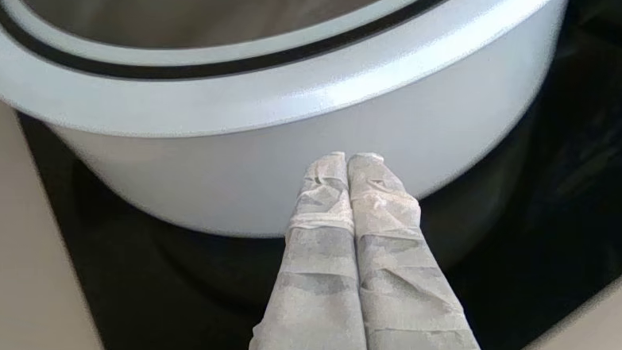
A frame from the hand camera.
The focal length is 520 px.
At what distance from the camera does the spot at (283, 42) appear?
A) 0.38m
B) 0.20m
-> B) 0.20m
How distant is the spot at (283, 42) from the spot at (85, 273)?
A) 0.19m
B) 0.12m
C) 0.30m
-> A) 0.19m
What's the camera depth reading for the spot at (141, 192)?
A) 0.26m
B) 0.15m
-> A) 0.26m
